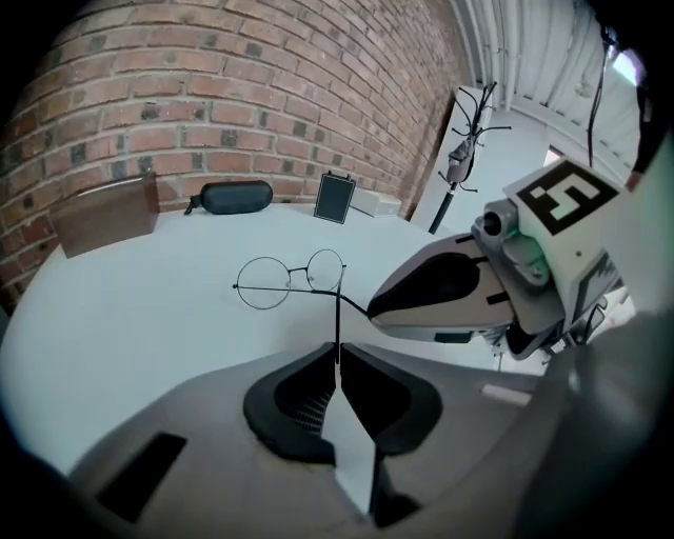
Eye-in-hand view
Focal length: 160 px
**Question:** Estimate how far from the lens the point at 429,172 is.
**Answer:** 120.5 cm

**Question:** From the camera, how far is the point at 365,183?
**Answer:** 72.2 cm

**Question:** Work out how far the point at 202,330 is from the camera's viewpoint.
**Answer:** 11.5 cm

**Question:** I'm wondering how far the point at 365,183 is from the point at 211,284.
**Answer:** 76.4 cm

